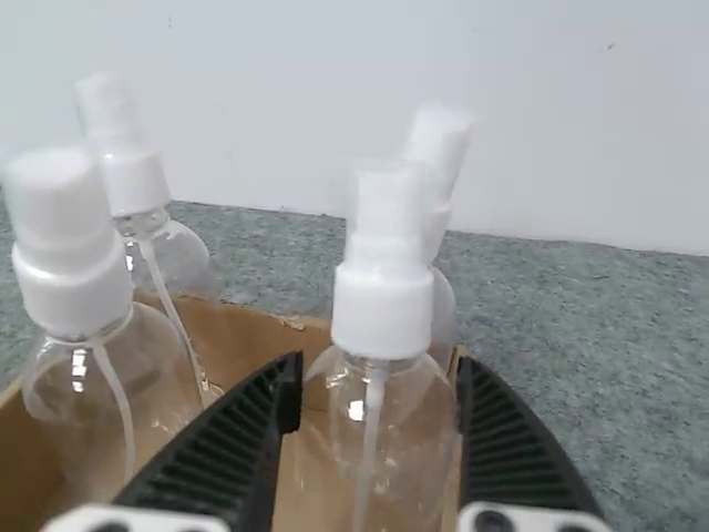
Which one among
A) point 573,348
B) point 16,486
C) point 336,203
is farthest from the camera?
point 336,203

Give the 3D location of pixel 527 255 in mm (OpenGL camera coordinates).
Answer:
(119, 9, -367)

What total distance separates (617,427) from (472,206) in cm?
17.7

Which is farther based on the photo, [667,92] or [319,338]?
[667,92]

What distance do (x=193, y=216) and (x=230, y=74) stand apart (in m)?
0.115

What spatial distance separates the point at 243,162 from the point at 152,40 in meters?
0.097

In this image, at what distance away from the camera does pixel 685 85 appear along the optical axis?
30.1 cm

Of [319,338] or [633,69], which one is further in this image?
[633,69]

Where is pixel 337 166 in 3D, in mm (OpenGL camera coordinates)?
(-20, 73, -365)

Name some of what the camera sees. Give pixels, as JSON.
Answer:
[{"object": "capped bottle", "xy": [384, 266]}]

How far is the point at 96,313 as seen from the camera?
0.115m

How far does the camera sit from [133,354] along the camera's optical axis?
130 mm

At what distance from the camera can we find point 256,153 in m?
0.368

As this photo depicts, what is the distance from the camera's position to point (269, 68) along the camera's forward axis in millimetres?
332

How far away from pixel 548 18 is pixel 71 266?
11.45 inches

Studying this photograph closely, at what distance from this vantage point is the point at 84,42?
340 mm

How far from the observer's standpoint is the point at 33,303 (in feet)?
0.358

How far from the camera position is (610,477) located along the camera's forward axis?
0.223 metres
